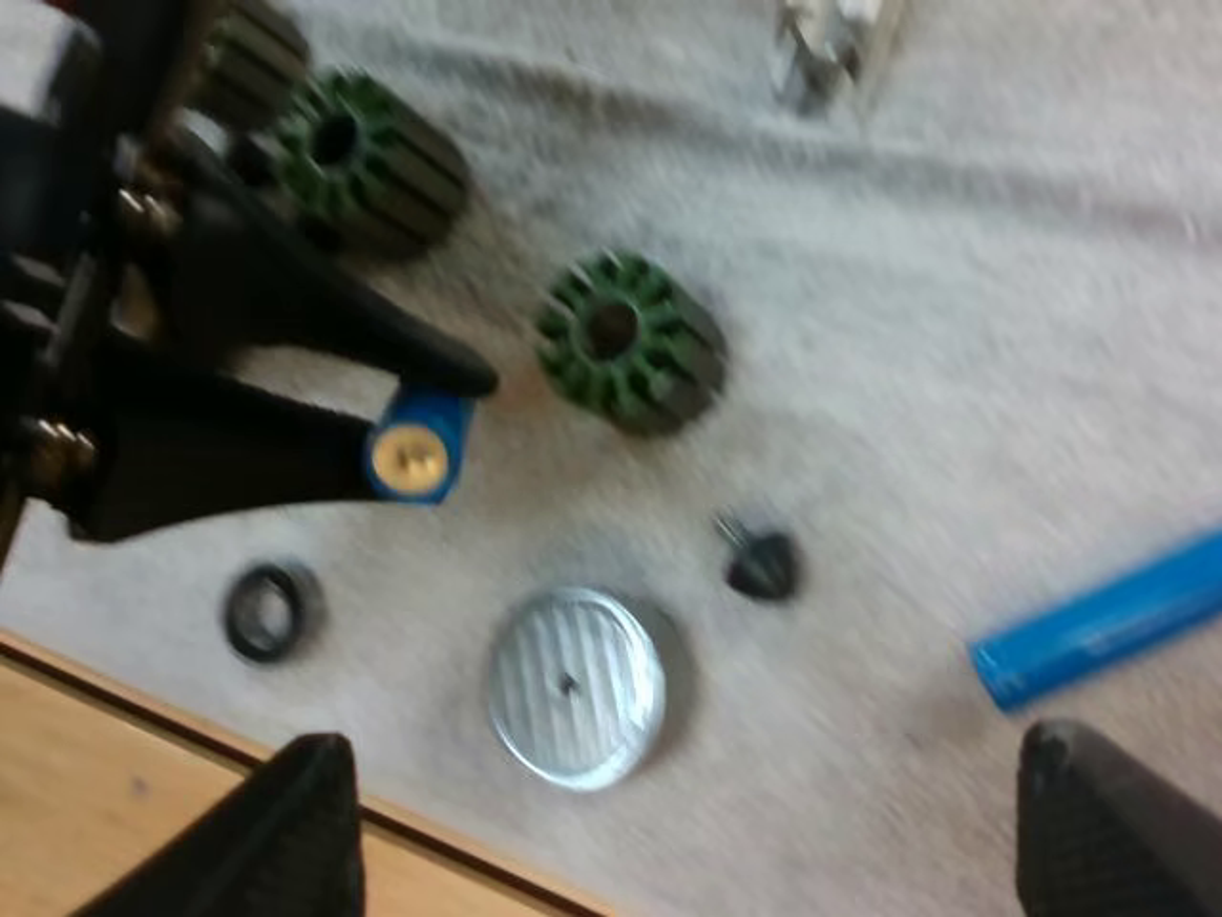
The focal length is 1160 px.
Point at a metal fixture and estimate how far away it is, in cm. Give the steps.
Position in the image: (634, 352)
Endpoints: (558, 279), (695, 415)
Span in the image = √((695 - 558)² + (415 - 279)²) = 193 px
True span ≈ 5.0 cm
Depth = focal length × true span / span in the image = 1160 × 5.0 / 193 = 30.1 cm
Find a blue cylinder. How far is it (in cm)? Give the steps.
Position in the image: (1169, 597)
Endpoints: (1094, 591), (1124, 657)
Span in the image = √((1124 - 1094)² + (657 - 591)²) = 72 px
True span ≈ 1.6 cm
Depth = focal length × true span / span in the image = 1160 × 1.6 / 72 = 25.8 cm
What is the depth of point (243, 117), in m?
0.357
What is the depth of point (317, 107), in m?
0.318
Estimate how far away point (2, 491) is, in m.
0.181
